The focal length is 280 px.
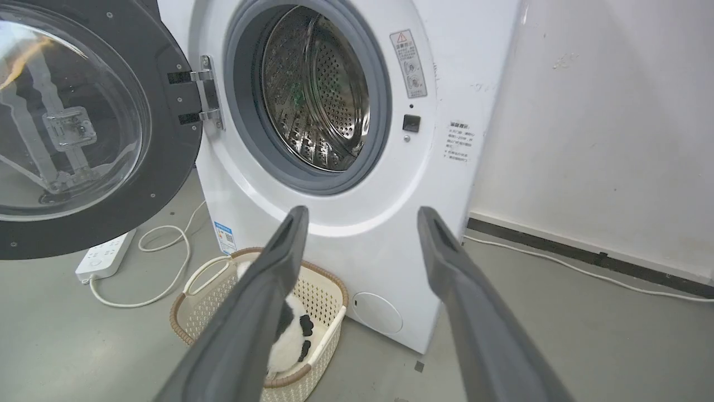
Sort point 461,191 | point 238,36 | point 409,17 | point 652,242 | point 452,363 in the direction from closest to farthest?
point 409,17, point 461,191, point 238,36, point 452,363, point 652,242

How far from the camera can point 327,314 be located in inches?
22.48

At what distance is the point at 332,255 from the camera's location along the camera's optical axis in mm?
547

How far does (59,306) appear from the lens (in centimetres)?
65.6

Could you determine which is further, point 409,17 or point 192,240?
point 192,240

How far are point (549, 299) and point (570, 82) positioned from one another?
560mm

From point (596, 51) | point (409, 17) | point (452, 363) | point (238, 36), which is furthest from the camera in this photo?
point (596, 51)

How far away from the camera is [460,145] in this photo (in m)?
0.34

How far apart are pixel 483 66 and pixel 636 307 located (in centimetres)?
83.9

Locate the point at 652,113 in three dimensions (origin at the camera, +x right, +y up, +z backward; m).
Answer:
(0.704, 0.200, -0.609)

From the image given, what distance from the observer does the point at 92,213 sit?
0.46 meters

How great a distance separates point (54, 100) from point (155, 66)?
151mm

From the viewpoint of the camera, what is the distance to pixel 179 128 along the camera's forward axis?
1.674 feet

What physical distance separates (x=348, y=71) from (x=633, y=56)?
26.10 inches

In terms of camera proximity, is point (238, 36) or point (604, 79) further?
point (604, 79)

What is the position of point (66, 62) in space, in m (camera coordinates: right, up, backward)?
(-0.415, 0.196, -0.371)

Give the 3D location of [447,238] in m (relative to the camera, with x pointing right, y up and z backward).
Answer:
(0.031, -0.013, -0.090)

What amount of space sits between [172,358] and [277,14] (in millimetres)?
691

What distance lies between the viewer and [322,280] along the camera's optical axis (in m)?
0.57

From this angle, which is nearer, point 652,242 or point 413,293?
point 413,293

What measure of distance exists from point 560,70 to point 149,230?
1324 millimetres

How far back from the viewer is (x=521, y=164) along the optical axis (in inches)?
31.40

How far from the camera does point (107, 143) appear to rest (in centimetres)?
45.1
